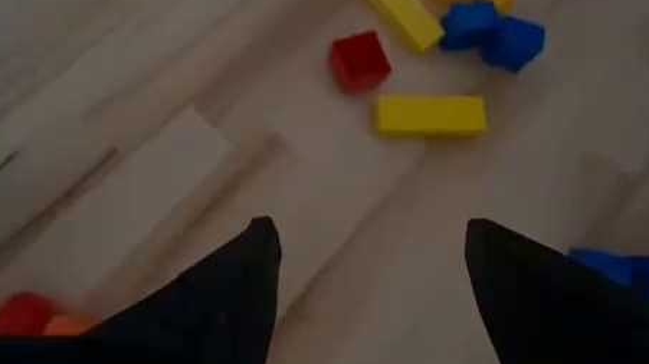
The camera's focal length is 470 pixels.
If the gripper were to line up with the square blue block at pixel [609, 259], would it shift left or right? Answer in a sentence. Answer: Horizontally, the square blue block at pixel [609, 259] is offset from the gripper to the right.
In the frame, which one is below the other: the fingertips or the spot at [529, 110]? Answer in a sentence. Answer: In the frame, the fingertips are below the spot at [529, 110].
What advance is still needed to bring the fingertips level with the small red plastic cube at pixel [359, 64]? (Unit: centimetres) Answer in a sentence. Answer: Only counting the approach direction, the small red plastic cube at pixel [359, 64] is forward of the fingertip plane by 21.1 cm.
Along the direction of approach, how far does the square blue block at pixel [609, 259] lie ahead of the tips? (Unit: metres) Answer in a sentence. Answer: The approach depth from the fingertips to the square blue block at pixel [609, 259] is about 0.168 m.
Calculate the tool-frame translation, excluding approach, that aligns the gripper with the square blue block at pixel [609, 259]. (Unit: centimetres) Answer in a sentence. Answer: To center the square blue block at pixel [609, 259] on the tool axis, the gripper moves 16.9 cm to the right and 11.0 cm down.
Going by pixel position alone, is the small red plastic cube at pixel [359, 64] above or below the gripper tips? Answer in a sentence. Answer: In the picture, the small red plastic cube at pixel [359, 64] is above the gripper tips.
